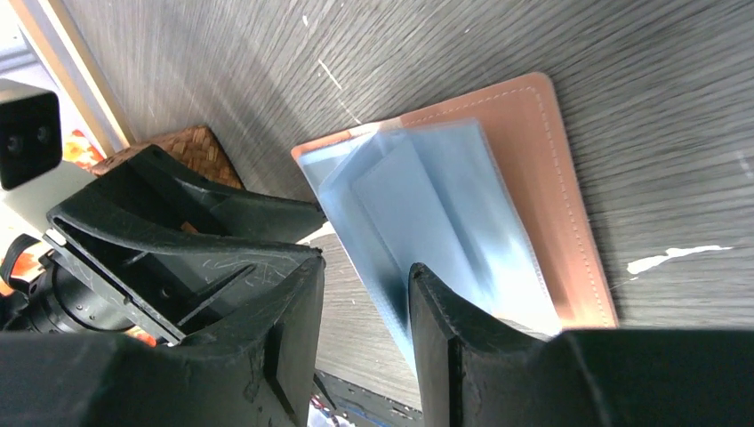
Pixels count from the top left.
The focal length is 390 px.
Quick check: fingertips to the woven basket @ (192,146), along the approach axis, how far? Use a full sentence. Depth-wise, along the approach, the woven basket @ (192,146) lies in front of the fingers by 14.9 cm.
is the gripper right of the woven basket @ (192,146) Yes
